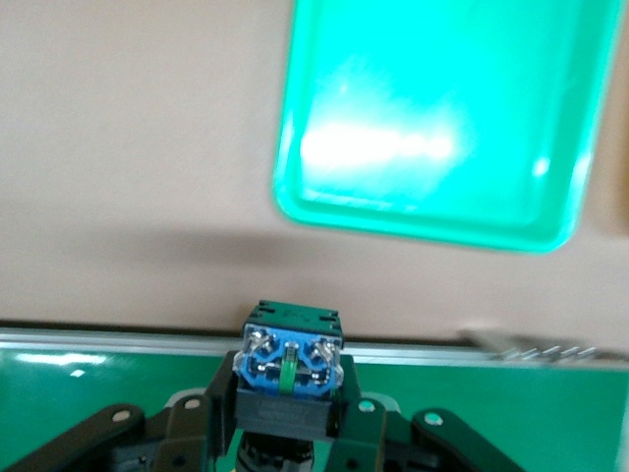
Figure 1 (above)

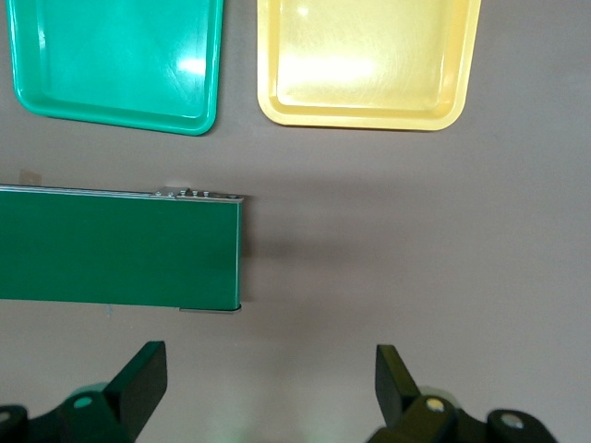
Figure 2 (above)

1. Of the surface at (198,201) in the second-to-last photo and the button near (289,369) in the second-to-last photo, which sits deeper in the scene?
The surface at (198,201) in the second-to-last photo.
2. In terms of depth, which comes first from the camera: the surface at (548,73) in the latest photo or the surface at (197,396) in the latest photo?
The surface at (548,73) in the latest photo.
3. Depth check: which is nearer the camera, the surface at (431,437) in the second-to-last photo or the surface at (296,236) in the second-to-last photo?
The surface at (431,437) in the second-to-last photo is nearer the lens.
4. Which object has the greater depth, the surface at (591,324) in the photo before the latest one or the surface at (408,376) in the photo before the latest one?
The surface at (591,324) in the photo before the latest one sits farther back.
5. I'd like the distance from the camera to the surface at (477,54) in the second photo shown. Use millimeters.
I'd say 464 mm.
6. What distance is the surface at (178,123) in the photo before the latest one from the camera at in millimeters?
The camera is 311 mm from the surface at (178,123) in the photo before the latest one.
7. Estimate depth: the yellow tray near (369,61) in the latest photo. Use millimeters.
The depth is 463 mm.
